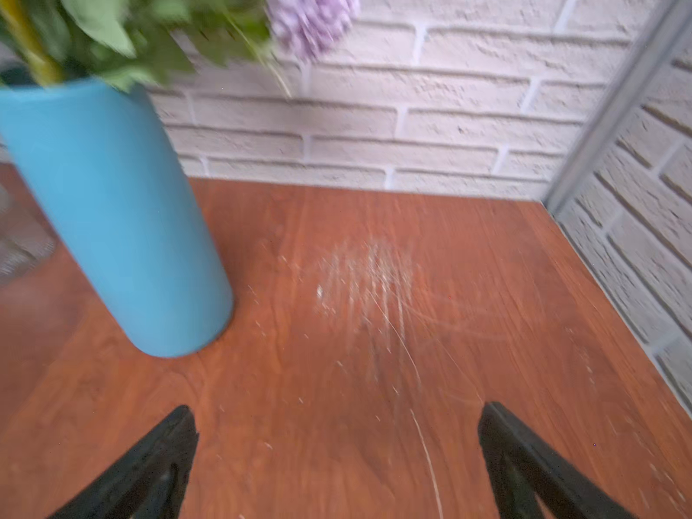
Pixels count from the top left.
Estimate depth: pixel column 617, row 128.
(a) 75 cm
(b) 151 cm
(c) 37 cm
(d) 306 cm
(c)
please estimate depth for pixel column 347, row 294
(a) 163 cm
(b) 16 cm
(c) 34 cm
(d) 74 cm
(c)
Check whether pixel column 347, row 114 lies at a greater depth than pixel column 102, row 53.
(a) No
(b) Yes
(b)
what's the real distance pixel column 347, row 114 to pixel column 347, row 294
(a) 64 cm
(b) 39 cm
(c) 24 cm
(c)
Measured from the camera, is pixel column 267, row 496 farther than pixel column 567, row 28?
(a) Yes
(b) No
(b)
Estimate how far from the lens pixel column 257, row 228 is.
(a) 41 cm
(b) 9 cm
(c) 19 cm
(a)
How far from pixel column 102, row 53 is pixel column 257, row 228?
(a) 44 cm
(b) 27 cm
(b)
